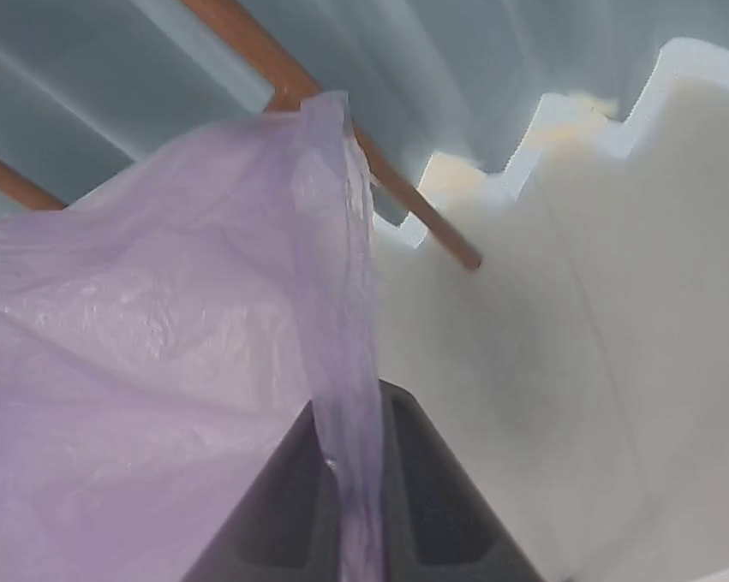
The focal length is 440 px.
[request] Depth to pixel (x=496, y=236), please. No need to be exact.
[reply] 61 centimeters.
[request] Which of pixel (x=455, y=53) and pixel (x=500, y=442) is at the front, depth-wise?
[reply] Pixel (x=455, y=53).
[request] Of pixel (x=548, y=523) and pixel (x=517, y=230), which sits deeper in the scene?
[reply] Pixel (x=517, y=230).
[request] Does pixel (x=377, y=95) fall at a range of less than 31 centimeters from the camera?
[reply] No.
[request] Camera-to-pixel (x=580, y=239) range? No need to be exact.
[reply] 55 centimeters.
